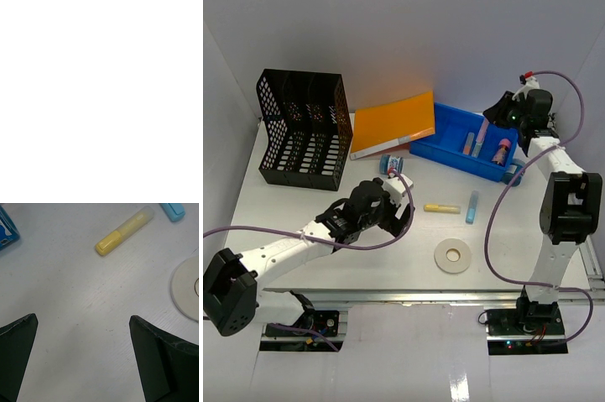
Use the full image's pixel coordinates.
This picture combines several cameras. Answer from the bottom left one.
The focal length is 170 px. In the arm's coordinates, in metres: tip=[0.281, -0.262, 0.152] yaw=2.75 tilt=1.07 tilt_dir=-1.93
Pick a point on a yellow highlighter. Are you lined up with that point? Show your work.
Yellow highlighter: pixel (126, 230)
Where the gripper would land if it went straight down: (90, 325)
Gap right in the picture: about 0.062 m
Gap up in the picture: about 0.156 m
Picture right, in the arm's axes = (cos(yaw), sin(yaw)) = (cos(2.75), sin(2.75)) = (-0.924, 0.382)
Picture up, in the arm's axes = (-sin(yaw), cos(yaw)) = (-0.382, -0.924)
Move = gap right * picture right + gap up * picture up = 0.062 * (-0.924, 0.382) + 0.156 * (-0.382, -0.924) = (-0.117, -0.120) m
Goal = tip + move = (0.281, -0.262) + (-0.117, -0.120) = (0.164, -0.382) m
Distance to move = sqrt((-0.117)^2 + (-0.120)^2) = 0.168 m
Lined up (within 0.02 m)? 0.168 >= 0.02, so no
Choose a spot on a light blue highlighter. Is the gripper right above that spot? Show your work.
Light blue highlighter: pixel (170, 204)
Where the gripper would land if it went straight down: (90, 325)
Gap right in the picture: about 0.136 m
Gap up in the picture: about 0.199 m
Picture right, in the arm's axes = (cos(yaw), sin(yaw)) = (cos(2.75), sin(2.75)) = (-0.924, 0.382)
Picture up, in the arm's axes = (-sin(yaw), cos(yaw)) = (-0.382, -0.924)
Move = gap right * picture right + gap up * picture up = 0.136 * (-0.924, 0.382) + 0.199 * (-0.382, -0.924) = (-0.202, -0.132) m
Goal = tip + move = (0.281, -0.262) + (-0.202, -0.132) = (0.079, -0.394) m
Distance to move = sqrt((-0.202)^2 + (-0.132)^2) = 0.241 m
Lined up (within 0.02 m)? 0.241 >= 0.02, so no
